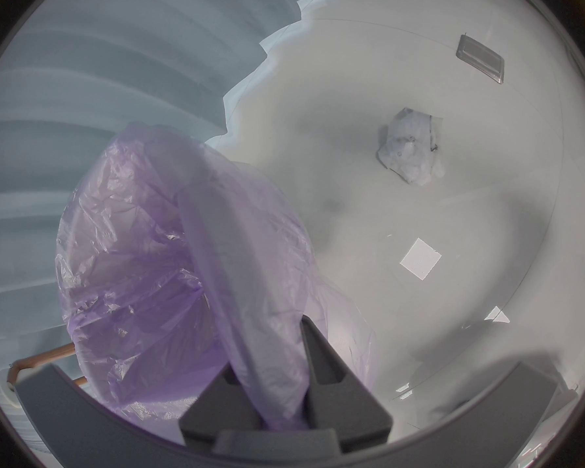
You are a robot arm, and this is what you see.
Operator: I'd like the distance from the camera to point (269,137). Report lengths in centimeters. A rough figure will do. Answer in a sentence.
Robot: Seen from the camera, point (269,137) lies at a depth of 36 centimeters.
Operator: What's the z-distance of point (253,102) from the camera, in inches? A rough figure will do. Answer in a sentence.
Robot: From the viewpoint of this photo, point (253,102) is 15 inches away.
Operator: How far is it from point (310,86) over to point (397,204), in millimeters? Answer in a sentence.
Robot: The vector from point (310,86) to point (397,204) has a length of 313 millimeters.
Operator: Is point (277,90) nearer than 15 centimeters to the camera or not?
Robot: no
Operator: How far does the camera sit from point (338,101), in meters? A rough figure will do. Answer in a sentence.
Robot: The range from the camera to point (338,101) is 0.28 meters.
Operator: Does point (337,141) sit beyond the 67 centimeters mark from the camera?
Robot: no
